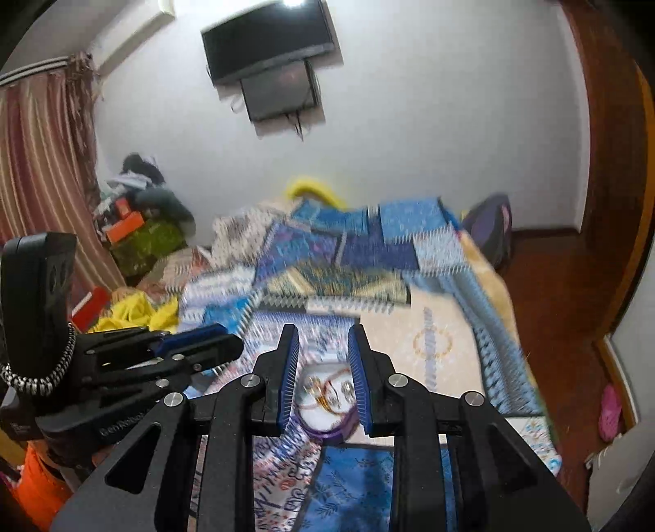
As far as I can tell, point column 173, row 210 is 155 cm from the camera.
From point column 472, row 113 to point column 145, row 242 it is 214 cm.
The distance of point column 460, row 152 from point column 495, row 149 is about 24 cm.
Along the camera's viewing axis, point column 145, row 242 is 139 cm out.
distance from point column 173, row 210 to point column 120, row 274 is roughly 68 cm
Ranking point column 460, row 152 and point column 120, row 274 by depth, the farther comes out as point column 120, row 274.
The camera's distance to point column 175, row 238 is greater than its distance to point column 472, row 113 by 64 cm.
